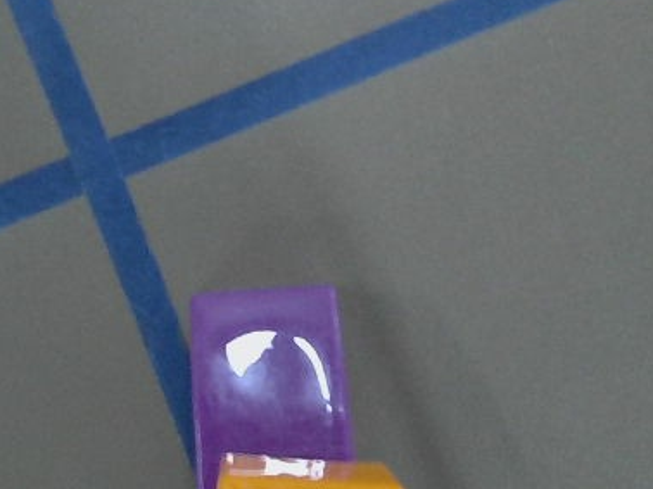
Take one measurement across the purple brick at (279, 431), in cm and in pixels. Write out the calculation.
Real size ~ 3.2 cm
Endpoints: (195, 436), (352, 427)
Size in the image = sqrt((352 - 195)**2 + (436 - 427)**2) = 157 px
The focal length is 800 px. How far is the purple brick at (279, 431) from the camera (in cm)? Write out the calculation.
Distance from the camera = focal length * real size / size in the image = 800 * 3.2 / 157 = 16.3 cm
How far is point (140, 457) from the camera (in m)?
0.19
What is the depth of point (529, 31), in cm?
18.6
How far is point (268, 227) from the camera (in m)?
0.19
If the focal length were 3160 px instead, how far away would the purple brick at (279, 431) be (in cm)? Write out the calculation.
Distance from the camera = focal length * real size / size in the image = 3160 * 3.2 / 157 = 64.4 cm
